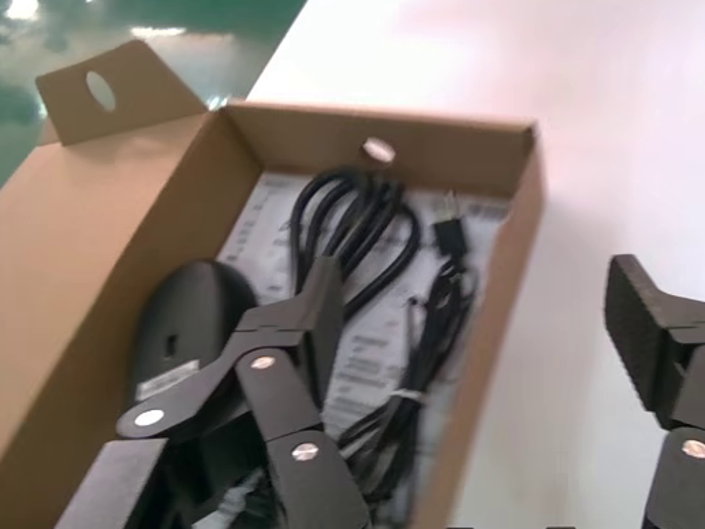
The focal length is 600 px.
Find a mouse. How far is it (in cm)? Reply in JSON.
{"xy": [187, 315], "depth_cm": 27.8}
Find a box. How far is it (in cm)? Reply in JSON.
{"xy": [17, 328], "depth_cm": 30.1}
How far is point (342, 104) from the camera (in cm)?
39.3
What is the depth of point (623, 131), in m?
0.323
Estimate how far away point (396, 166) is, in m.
0.323
